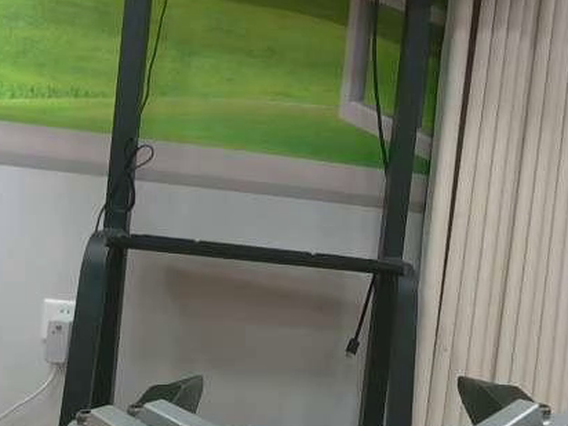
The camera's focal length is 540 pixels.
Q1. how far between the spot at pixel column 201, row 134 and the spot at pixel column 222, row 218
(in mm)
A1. 178 millimetres.

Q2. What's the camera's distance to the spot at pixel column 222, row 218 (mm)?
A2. 1139 millimetres.

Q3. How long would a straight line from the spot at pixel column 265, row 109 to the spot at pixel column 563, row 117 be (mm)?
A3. 606 millimetres.

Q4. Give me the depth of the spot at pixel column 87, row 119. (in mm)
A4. 1108 millimetres.

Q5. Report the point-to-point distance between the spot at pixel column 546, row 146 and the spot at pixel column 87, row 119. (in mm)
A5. 922 millimetres.

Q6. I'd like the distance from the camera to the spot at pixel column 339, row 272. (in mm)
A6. 1164 millimetres.

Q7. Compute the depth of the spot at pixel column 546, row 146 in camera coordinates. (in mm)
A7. 1075 millimetres.

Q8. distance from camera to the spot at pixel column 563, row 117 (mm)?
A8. 1081 millimetres.

